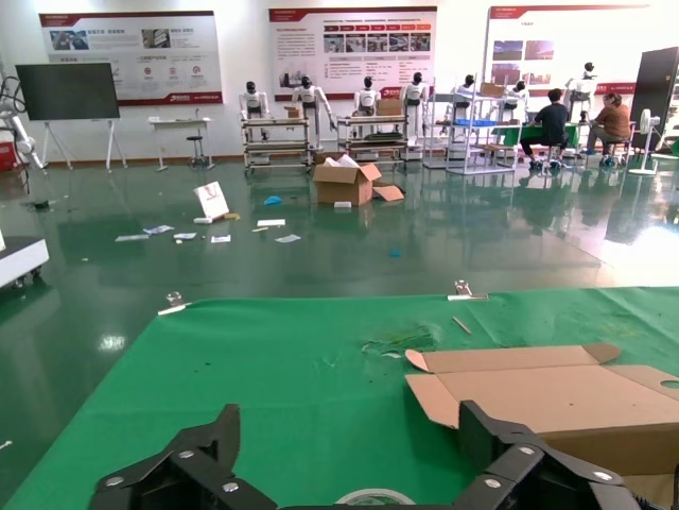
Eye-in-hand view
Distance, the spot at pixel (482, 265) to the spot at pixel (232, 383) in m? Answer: It comes to 2.51 m.
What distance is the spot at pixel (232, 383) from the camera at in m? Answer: Somewhere near 0.58 m.
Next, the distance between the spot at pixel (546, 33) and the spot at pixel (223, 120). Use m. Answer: It's about 4.54 m.
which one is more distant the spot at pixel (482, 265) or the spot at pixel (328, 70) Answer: The spot at pixel (328, 70) is further away.
